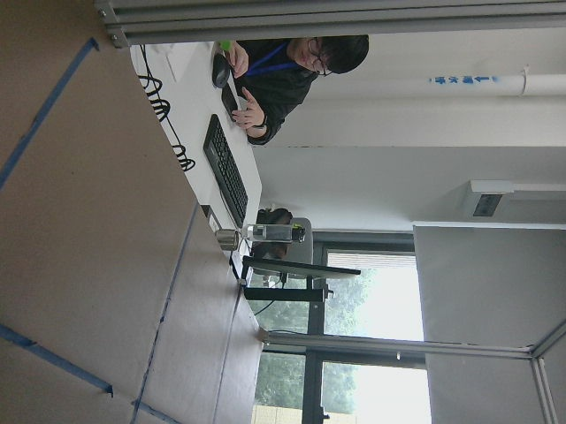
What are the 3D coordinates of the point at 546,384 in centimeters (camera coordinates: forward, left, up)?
(129.0, -83.2, -53.8)

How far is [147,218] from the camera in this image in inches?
26.23

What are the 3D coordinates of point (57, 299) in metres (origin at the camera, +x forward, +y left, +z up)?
(0.467, 0.257, -0.097)

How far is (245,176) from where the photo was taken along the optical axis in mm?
1650

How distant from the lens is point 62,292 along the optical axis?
47.5 cm

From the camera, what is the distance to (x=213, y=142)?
48.46 inches

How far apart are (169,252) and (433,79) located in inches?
91.24

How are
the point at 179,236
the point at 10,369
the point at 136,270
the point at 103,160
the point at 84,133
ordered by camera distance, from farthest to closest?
the point at 179,236
the point at 136,270
the point at 103,160
the point at 84,133
the point at 10,369

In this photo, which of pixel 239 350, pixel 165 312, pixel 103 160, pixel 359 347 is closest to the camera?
pixel 103 160

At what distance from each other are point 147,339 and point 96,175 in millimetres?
291

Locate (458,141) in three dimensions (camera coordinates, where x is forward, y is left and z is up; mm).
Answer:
(2433, -1036, 431)

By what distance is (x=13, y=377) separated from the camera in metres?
0.407

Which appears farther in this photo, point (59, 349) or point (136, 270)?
point (136, 270)

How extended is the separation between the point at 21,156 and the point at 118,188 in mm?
175

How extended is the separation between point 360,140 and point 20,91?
2251mm

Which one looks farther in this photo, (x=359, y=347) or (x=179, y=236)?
(x=359, y=347)

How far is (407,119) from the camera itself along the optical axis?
8.365 ft

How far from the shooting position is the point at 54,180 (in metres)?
0.460

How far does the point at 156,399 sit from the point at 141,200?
1.131 feet

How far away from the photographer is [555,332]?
1.195 m

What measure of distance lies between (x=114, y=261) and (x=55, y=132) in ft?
0.656

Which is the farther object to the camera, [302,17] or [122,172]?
[122,172]

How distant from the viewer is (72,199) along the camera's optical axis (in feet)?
1.603
